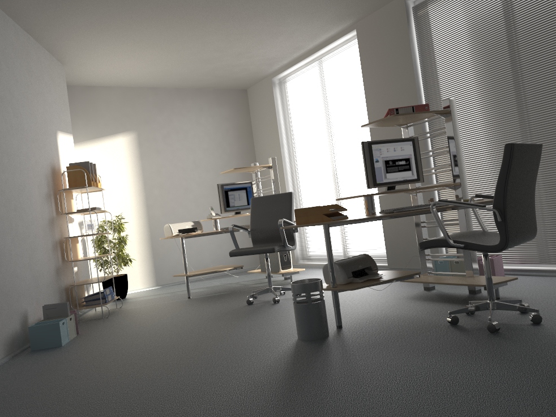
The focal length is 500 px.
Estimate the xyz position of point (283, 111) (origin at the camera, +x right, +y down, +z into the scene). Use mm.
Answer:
(91, -1484, 7710)

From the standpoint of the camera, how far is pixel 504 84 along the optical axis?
180 inches

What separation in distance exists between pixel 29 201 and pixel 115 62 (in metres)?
2.44

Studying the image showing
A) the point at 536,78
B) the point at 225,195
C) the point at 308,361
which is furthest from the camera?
the point at 225,195

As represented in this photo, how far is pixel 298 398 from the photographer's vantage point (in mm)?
2237

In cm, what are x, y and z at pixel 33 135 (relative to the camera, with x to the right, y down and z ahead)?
(-240, -72, 492)

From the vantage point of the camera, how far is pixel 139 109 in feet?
24.4

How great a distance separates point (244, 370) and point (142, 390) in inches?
21.5

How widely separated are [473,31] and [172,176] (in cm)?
465

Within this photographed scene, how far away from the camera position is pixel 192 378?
2.74 m

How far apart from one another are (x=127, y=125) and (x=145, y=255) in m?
1.91

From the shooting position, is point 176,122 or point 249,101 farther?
point 249,101

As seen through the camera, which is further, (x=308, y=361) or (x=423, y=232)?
(x=423, y=232)

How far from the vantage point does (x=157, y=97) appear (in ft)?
25.0

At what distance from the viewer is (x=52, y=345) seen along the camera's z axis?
4.04 meters

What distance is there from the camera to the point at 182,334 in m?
3.90

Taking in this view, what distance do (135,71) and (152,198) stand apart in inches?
71.9

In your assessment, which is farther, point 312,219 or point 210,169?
point 210,169

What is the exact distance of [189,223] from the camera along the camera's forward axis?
19.9 feet

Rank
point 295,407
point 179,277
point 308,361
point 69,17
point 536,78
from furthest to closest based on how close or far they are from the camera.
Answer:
point 179,277
point 69,17
point 536,78
point 308,361
point 295,407

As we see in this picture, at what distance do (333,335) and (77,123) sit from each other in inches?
208

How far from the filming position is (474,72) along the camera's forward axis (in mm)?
4826

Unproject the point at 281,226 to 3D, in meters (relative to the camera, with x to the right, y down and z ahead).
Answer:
(0.03, 0.17, 4.75)
